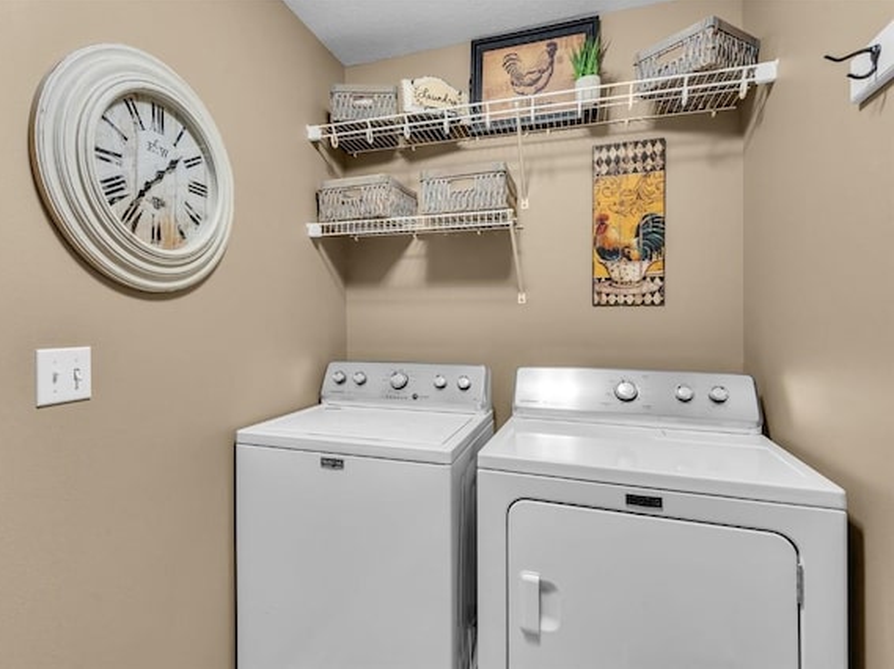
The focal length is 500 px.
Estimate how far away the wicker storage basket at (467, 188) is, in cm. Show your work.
Edge pixels: (417, 192), (516, 187)
Actual span ≈ 38.2 cm
Span in the image = sqrt((516 - 417)^2 + (192 - 187)^2) = 99 px
Distance = focal length * actual span / span in the image = 500 * 38.2 / 99 = 192.9 cm
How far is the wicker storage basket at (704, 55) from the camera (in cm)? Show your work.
Edge pixels: (634, 68), (757, 38)
Actual span ≈ 39.5 cm
Span in the image = sqrt((757 - 634)^2 + (68 - 38)^2) = 127 px
Distance = focal length * actual span / span in the image = 500 * 39.5 / 127 = 155.5 cm
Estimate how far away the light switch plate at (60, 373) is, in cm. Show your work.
Edge pixels: (62, 347), (62, 404)
Actual span ≈ 12.3 cm
Span in the image = 404 - 347 = 57 px
Distance = focal length * actual span / span in the image = 500 * 12.3 / 57 = 107.9 cm
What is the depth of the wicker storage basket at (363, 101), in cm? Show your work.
Edge pixels: (329, 103), (398, 103)
Actual span ≈ 28.0 cm
Span in the image = 398 - 329 = 69 px
Distance = focal length * actual span / span in the image = 500 * 28.0 / 69 = 202.9 cm
